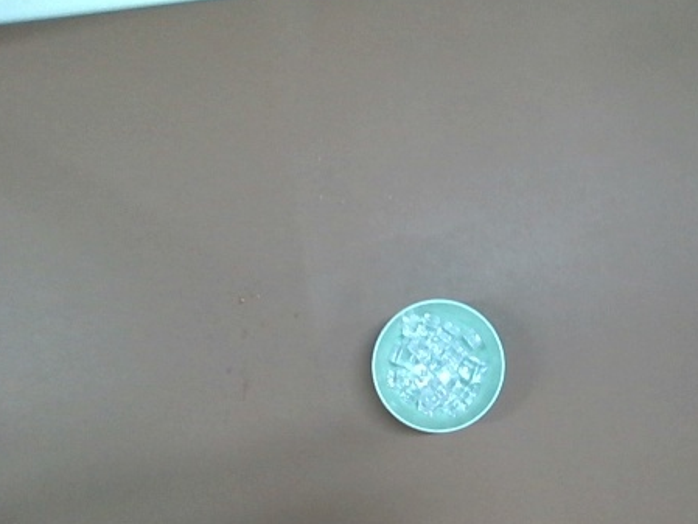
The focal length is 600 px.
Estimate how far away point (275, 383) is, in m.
0.65
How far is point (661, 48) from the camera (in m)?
0.67
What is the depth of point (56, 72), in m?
0.64
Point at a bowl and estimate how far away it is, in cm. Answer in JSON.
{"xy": [439, 363], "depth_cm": 63.2}
